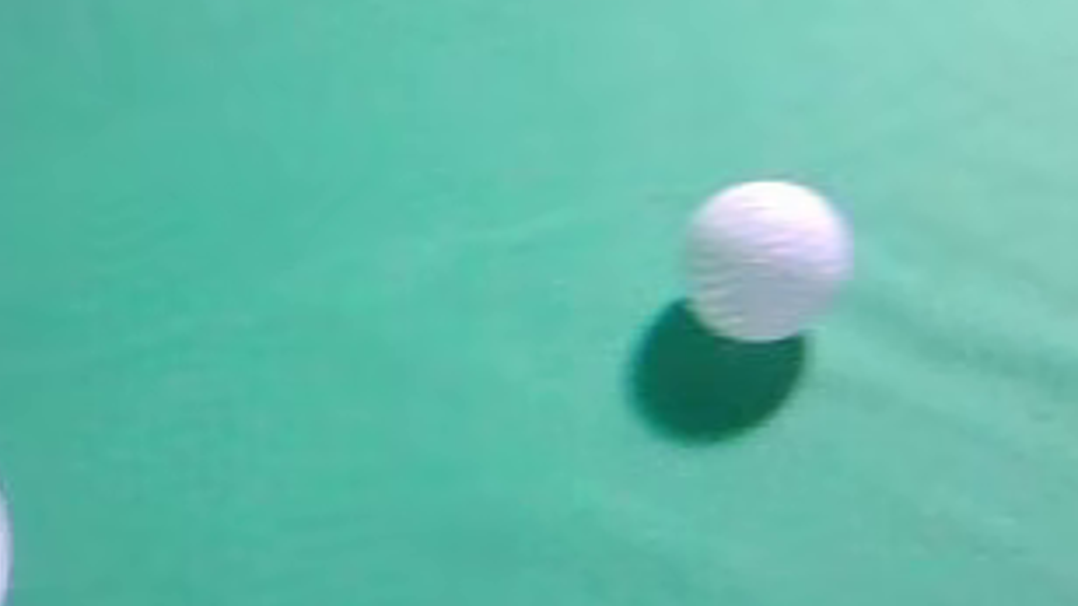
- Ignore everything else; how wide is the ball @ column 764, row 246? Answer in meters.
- Best guess: 0.038 m.
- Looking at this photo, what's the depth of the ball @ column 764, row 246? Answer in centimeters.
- Its depth is about 41.7 cm.
